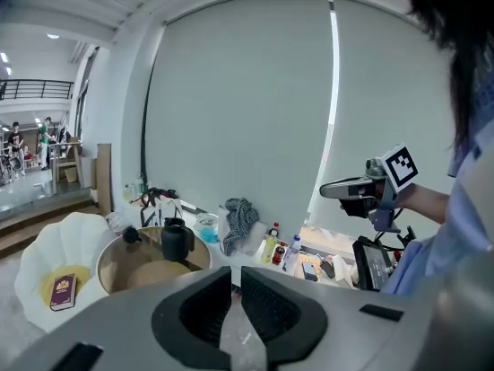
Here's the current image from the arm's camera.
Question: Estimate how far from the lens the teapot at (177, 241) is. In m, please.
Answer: 0.580 m from the camera.

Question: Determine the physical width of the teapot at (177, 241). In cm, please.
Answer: It measures about 15.8 cm.

